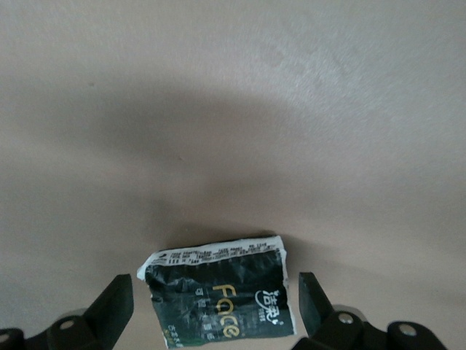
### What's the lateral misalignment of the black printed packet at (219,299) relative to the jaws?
right 0.003 metres

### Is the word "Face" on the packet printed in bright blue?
No, it's yellowish gold.

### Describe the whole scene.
A dark printed packet with a pale strip along its top edge lies on a plain beige surface. Two black gripper fingers reach in from the bottom corners, one on either side of it. A soft shadow falls across the surface beyond the packet.

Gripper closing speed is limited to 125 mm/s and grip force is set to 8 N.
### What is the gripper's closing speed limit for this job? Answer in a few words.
125 mm/s

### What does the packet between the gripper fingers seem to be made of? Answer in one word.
Plastic

